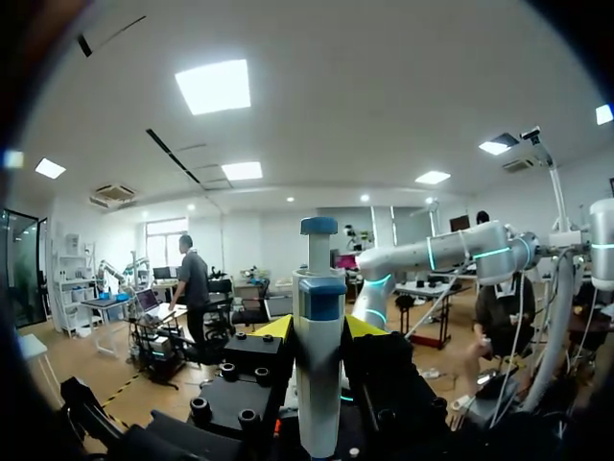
Taking 3 m as the threshold, is pixel (243,122) beyond it from the camera?
Answer: No
Pixel (282,305) is how far from the camera, in meters? No need to be exact.
Answer: 2.0
How far away from the viewer does pixel (160,192) sit, in meters? No need to be exact.
Answer: 3.0
